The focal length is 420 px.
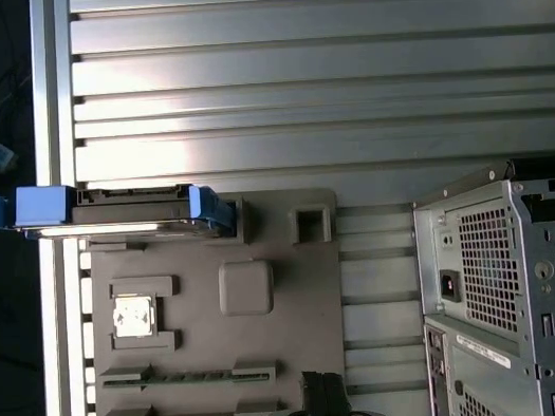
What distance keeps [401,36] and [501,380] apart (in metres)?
0.305

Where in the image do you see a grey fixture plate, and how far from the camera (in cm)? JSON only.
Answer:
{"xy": [301, 310], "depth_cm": 36.2}

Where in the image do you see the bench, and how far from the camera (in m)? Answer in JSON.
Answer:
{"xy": [322, 78], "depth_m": 0.389}

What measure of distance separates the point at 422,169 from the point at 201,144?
20.2 cm

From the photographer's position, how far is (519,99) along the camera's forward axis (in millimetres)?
381

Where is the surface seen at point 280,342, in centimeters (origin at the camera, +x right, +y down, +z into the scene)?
(0.3, 11.8, 36.0)

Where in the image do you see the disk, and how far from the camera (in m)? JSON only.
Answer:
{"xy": [112, 208], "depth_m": 0.226}

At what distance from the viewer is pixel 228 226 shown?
0.312 m

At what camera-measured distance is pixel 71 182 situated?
385 mm

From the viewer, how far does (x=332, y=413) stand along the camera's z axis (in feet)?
0.365

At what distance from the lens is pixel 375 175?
14.87 inches

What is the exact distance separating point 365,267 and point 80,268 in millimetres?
256

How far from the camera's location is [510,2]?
39.0 centimetres

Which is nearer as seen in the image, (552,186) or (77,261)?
(552,186)

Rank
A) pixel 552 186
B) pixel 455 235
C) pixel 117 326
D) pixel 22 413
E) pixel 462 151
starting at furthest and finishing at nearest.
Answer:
pixel 22 413, pixel 462 151, pixel 117 326, pixel 455 235, pixel 552 186

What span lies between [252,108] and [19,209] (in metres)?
0.221

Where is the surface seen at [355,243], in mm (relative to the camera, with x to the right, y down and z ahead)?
(70, 32, 372)

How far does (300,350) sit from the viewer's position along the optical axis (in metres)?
0.359

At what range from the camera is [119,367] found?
0.360m

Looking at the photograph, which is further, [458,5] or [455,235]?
[458,5]

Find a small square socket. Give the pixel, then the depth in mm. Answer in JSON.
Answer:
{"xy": [311, 225], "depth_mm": 357}
